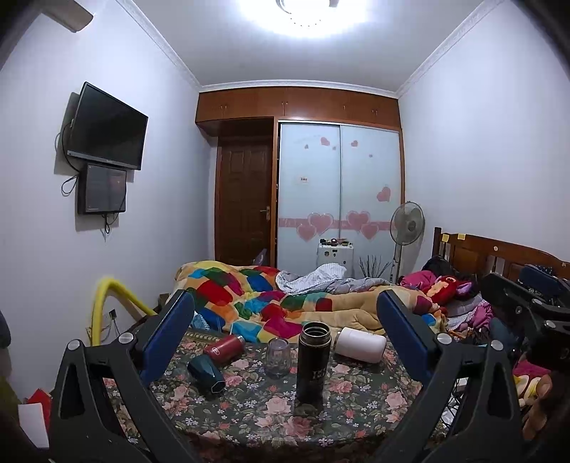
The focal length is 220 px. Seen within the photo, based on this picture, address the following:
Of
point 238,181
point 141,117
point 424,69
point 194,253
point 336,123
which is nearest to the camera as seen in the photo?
point 141,117

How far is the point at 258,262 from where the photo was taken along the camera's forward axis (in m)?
2.861

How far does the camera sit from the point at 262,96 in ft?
7.554

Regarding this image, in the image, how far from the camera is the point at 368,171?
2355 millimetres

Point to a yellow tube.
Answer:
[97,315]

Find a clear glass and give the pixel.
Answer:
(277, 357)

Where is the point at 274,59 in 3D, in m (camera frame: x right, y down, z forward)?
(-0.115, -1.768, 1.769)

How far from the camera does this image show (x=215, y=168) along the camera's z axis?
3.033 m

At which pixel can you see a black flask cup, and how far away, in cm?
(312, 362), 35.6 cm

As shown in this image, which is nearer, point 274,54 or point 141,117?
point 141,117

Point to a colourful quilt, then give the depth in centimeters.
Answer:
(267,299), 109.8 centimeters

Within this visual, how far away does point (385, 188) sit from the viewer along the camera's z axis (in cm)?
235.7

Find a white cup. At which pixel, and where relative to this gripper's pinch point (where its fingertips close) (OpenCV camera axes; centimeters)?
(361, 344), offset (19.9, 27.1, 36.8)

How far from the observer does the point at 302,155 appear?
7.828 feet

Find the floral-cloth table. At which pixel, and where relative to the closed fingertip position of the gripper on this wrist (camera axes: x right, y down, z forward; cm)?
[356,402], offset (16.1, 36.0, 23.2)

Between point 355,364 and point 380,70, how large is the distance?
2592 millimetres

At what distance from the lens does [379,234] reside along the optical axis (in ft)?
7.840

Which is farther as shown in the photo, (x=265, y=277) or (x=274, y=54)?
(x=274, y=54)

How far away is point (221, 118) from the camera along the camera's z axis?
2.348 m

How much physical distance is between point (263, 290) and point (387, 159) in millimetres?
2101

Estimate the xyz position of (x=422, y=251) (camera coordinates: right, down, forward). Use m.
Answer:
(1.401, 0.222, 1.926)

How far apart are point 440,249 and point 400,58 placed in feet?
6.149

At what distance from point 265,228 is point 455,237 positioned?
7.733ft
